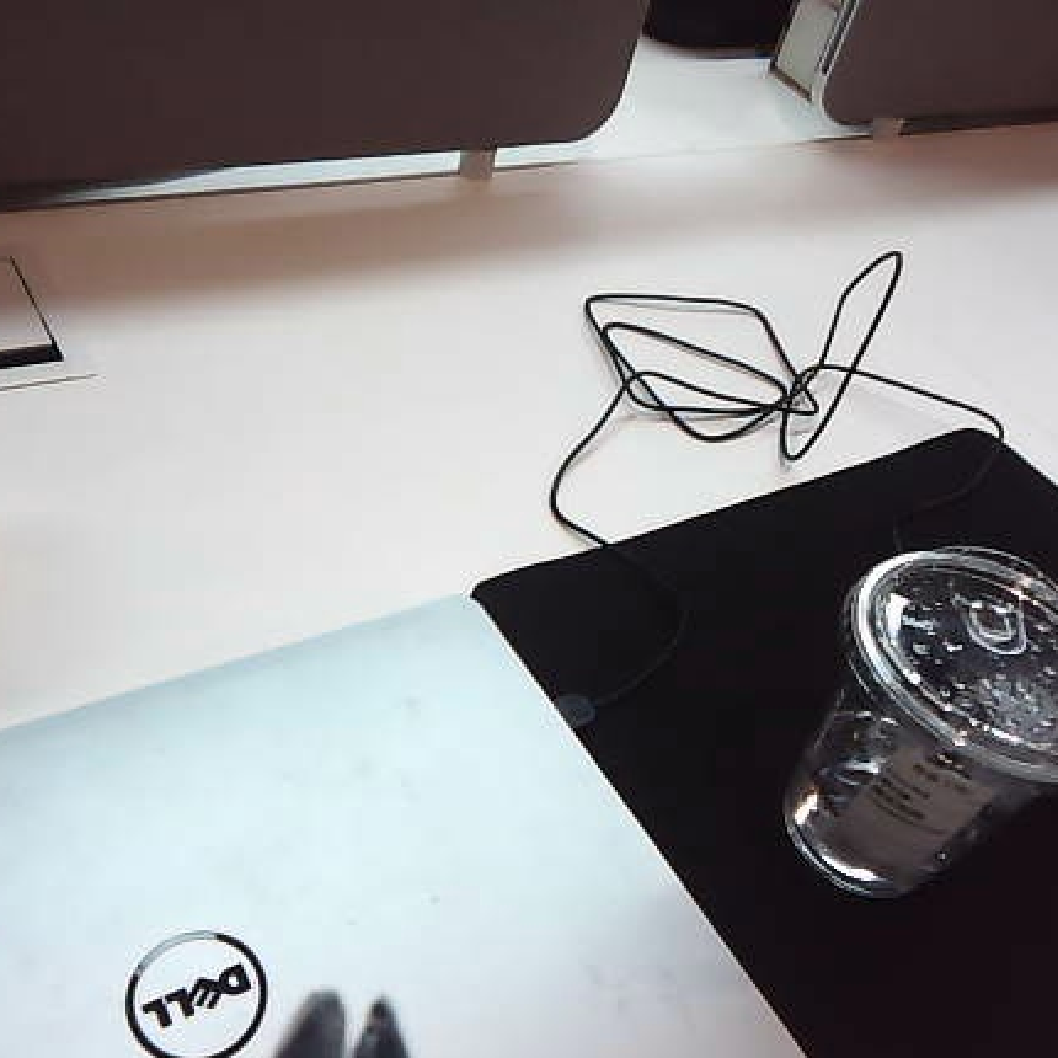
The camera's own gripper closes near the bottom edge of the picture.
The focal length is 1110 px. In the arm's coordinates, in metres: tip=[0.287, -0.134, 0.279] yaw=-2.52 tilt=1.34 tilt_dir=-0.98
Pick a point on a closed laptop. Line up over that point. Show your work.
Closed laptop: at (146, 938)
Going straight down, the gripper lands: below the image
Error right in the image ~ -0.058 m
Error up in the image ~ 0.136 m
Image right, in the arm's axes = (cos(yaw), sin(yaw)) = (cos(-2.52), sin(-2.52)) = (-0.813, -0.582)
Image up, in the arm's axes = (-sin(yaw), cos(yaw)) = (0.582, -0.813)
Move = error right * image right + error up * image up = -0.058 * (-0.813, -0.582) + 0.136 * (0.582, -0.813) = (0.126, -0.077) m
Goal = tip + move = (0.287, -0.134) + (0.126, -0.077) = (0.413, -0.211) m
Length of the move = sqrt(0.126**2 + (-0.077)**2) = 0.148 m
Lined up before the move (within 0.02 m)? 0.148 >= 0.02, so no
